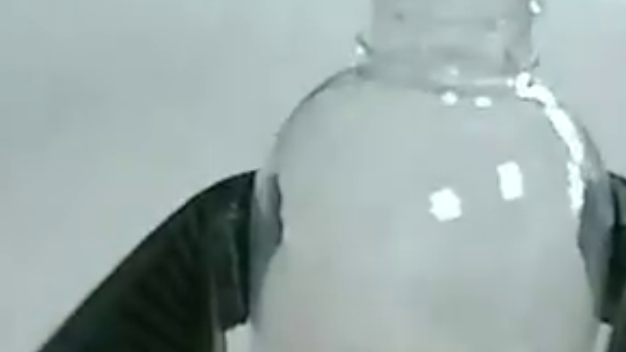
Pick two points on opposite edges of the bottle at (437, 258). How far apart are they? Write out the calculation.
Physical size ~ 4.2 cm
Opposite edges: (256, 254), (586, 263)
Apparent size = sqrt((586 - 256)**2 + (263 - 254)**2) = 330 px
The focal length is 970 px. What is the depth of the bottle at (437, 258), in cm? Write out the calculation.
Depth = focal length * physical size / apparent size = 970 * 4.2 / 330 = 12.3 cm
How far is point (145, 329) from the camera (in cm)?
10.2
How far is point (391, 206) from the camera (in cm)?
11.5
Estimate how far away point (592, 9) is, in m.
0.577
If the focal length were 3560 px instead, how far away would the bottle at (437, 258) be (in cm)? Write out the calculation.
Depth = focal length * physical size / apparent size = 3560 * 4.2 / 330 = 45.3 cm
